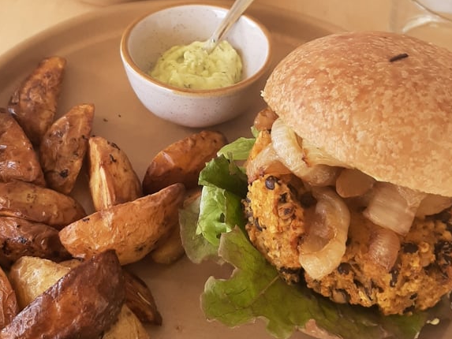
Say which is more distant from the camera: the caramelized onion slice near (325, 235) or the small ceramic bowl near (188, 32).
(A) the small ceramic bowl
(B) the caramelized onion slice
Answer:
A
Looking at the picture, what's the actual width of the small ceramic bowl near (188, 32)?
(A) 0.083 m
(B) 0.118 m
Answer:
A
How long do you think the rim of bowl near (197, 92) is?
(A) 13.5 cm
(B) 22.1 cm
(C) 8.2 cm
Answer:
C
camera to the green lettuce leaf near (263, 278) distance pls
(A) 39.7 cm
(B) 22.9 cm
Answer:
A
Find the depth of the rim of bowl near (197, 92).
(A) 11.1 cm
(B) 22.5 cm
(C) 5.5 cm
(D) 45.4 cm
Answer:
D
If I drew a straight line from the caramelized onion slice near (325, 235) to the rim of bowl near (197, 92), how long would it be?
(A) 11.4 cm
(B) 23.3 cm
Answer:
A
